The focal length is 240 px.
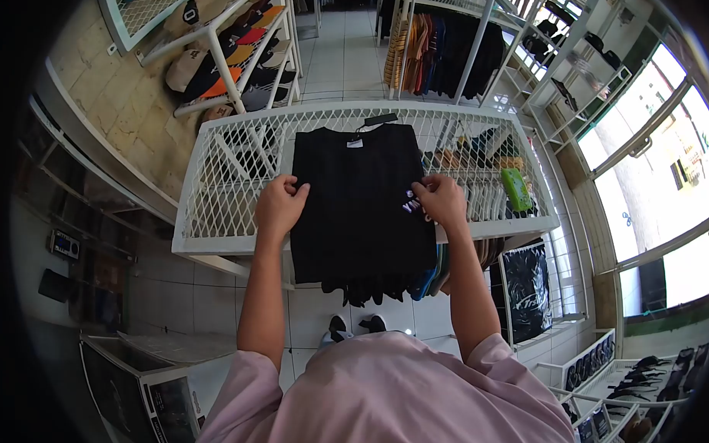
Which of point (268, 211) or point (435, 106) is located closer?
point (268, 211)

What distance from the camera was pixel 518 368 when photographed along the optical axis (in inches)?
8.66

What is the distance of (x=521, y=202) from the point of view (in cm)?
43.6

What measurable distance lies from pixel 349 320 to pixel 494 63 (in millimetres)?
2227

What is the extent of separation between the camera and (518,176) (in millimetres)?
454

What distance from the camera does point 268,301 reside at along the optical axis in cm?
35.8

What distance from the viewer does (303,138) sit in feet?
1.724

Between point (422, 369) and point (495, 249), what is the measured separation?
564 millimetres

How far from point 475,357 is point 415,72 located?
1.936 metres

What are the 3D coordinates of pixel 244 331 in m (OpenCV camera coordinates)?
(-0.190, 0.186, 0.342)

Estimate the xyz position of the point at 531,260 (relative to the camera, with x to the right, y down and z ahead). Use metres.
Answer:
(0.773, 0.175, 0.817)

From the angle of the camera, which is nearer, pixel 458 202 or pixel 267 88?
pixel 458 202

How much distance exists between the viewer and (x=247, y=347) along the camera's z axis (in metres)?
0.332

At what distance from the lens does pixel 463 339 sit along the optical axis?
35.2 centimetres

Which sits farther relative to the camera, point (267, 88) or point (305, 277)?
point (267, 88)

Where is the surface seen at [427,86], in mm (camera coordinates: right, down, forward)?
(610, -1174, 1734)

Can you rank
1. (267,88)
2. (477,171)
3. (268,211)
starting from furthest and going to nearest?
(267,88) > (477,171) > (268,211)

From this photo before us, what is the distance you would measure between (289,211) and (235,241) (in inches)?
6.38

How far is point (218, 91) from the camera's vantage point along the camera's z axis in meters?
0.597

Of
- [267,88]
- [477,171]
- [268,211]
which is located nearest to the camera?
[268,211]

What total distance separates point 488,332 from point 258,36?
1.249 meters

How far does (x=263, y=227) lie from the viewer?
0.376 meters

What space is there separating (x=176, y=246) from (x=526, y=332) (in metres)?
1.238
